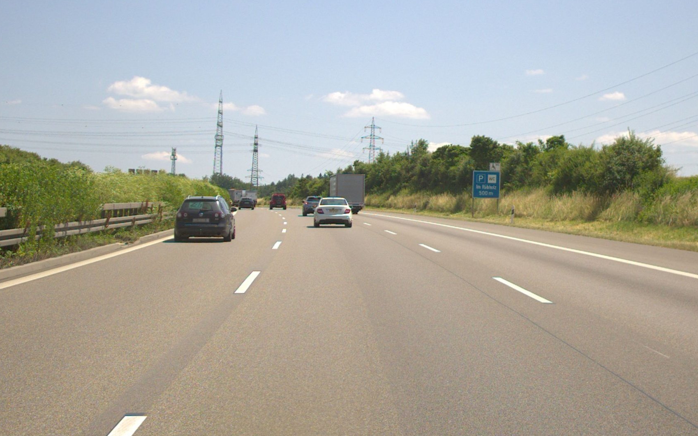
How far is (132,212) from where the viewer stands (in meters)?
46.3

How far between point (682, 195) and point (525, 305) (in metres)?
43.8

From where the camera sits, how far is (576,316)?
1743 centimetres

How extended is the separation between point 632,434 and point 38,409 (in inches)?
159

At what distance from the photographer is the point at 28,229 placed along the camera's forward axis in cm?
2771

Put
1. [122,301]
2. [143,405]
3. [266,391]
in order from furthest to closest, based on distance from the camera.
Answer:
[122,301]
[266,391]
[143,405]

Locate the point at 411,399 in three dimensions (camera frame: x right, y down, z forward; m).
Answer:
(0.46, 1.33, 10.39)

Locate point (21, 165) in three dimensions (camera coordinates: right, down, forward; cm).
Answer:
(-655, -104, 2822)

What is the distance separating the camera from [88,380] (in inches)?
443

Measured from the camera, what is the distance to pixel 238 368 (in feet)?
39.6

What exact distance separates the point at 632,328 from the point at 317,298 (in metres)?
5.49

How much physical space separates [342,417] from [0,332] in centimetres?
649

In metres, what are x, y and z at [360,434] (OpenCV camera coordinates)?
(0.07, 1.35, 8.80)

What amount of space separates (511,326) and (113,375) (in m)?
5.97

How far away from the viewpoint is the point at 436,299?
66.1ft

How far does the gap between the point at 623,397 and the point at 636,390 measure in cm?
40

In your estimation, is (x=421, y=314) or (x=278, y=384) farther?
(x=421, y=314)

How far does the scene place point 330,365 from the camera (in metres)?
12.3

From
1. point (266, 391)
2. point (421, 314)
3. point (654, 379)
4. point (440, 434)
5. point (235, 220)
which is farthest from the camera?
point (235, 220)

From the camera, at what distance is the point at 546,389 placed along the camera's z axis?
1099 cm

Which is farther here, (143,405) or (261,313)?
(261,313)

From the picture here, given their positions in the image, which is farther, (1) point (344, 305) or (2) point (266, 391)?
(1) point (344, 305)

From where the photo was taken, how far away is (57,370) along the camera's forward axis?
38.9ft
